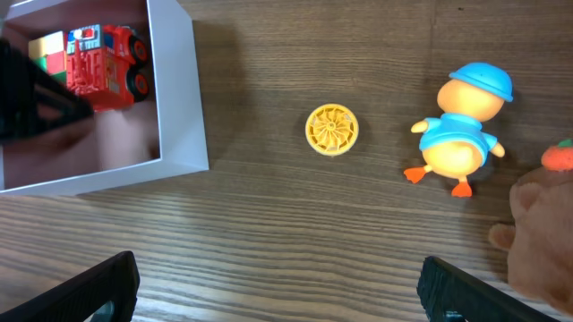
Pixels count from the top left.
Would the claim 'the blue hat sits to the left of the yellow disc from the camera's view' be accurate?

no

Shifting the gripper to the camera's right: is that moving closer to the blue hat?

yes

Rotate this picture by 180°. Which side is the duck on relative to the yellow disc, right or left?

left

I want to add a text label beside the duck on its side facing the gripper. Should it go to the left or right of the duck?

left

If I nudge the brown plush horizontally to increase its separation from the gripper, does it move right or left?

right

